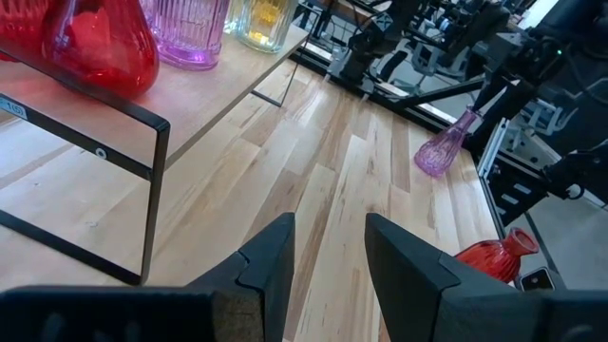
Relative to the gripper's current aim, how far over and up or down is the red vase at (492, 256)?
23 cm right and 18 cm down in the end effector's frame.
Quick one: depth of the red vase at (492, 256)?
About 39 cm from the camera.
